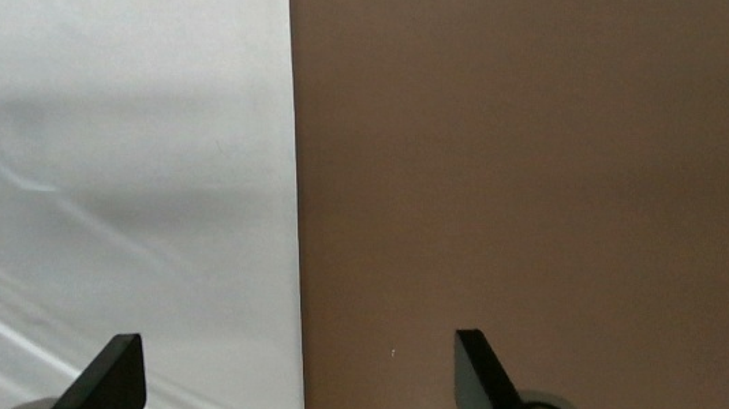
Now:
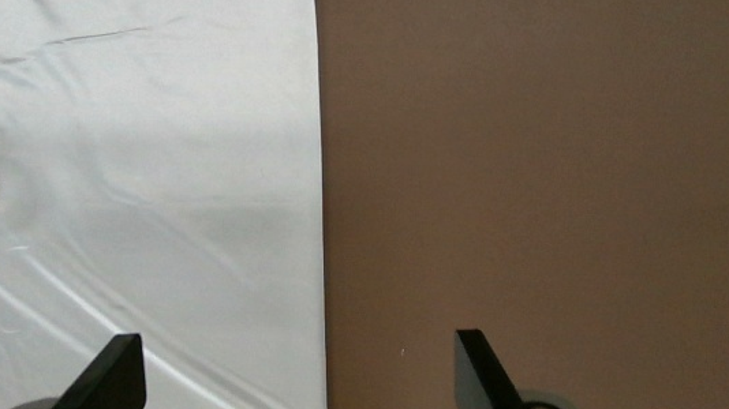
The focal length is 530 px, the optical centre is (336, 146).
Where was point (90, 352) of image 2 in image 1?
[3, 377]
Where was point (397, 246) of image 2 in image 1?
[389, 231]
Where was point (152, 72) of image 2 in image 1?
[65, 16]
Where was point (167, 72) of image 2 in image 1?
[86, 16]
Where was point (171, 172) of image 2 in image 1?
[98, 148]
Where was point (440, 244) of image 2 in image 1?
[439, 228]
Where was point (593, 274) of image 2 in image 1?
[611, 255]
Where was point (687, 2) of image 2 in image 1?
out of view
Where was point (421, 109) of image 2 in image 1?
[418, 63]
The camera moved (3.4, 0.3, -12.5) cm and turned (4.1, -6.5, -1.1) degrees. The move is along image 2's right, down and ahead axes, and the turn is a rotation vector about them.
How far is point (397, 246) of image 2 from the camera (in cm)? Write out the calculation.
Match in image 1: (389, 231)
Lens distortion: small
Without the rotation = (389, 231) rotated by (-4.1, 6.5, 1.1) degrees = (450, 274)
Shift in x = 450 - 397 = 53 px
Pixels from centre = 450 - 336 = 114 px
Depth = (focal length × move right - pixels from centre × move ahead) / shift = (530 × 3.4 - 114 × (-12.5)) / 53 = (1802 - (-1425)) / 53 = 3227 / 53 = 60.9 cm
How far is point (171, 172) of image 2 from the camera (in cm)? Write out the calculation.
Match in image 1: (98, 148)
Lens distortion: small
Without the rotation = (98, 148) rotated by (-4.1, 6.5, 1.1) degrees = (166, 181)
Shift in y = 181 - 172 = 9 px, too small to triangulate
Estimated depth ≈ 61.6 cm
